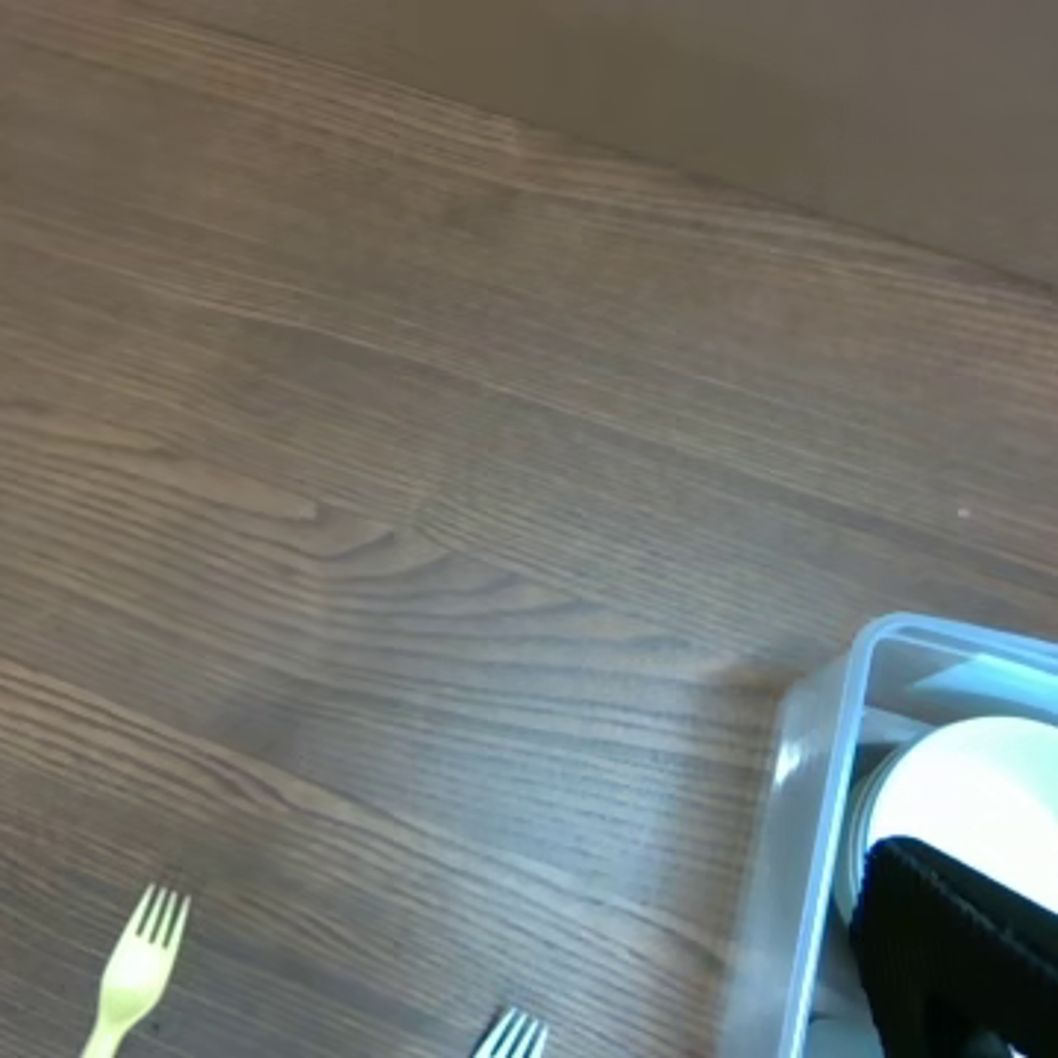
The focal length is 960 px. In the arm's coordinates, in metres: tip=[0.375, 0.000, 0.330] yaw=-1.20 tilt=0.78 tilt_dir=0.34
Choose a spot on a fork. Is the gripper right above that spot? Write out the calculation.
Fork: at (142, 959)
Spot straight below the gripper: (366, 858)
Error right in the picture ~ -0.092 m
Error up in the picture ~ -0.041 m
Picture right, in the arm's axes = (cos(yaw), sin(yaw)) = (cos(-1.20), sin(-1.20)) = (0.362, -0.932)
Picture up, in the arm's axes = (-sin(yaw), cos(yaw)) = (0.932, 0.362)
Move = error right * picture right + error up * picture up = -0.092 * (0.362, -0.932) + (-0.041) * (0.932, 0.362) = (-0.072, 0.071) m
Target = tip + move = (0.375, 0.000) + (-0.072, 0.071) = (0.303, 0.071) m
Length of the move = sqrt((-0.072)**2 + 0.071**2) = 0.101 m
Lined up (within 0.02 m)? 0.101 >= 0.02, so no
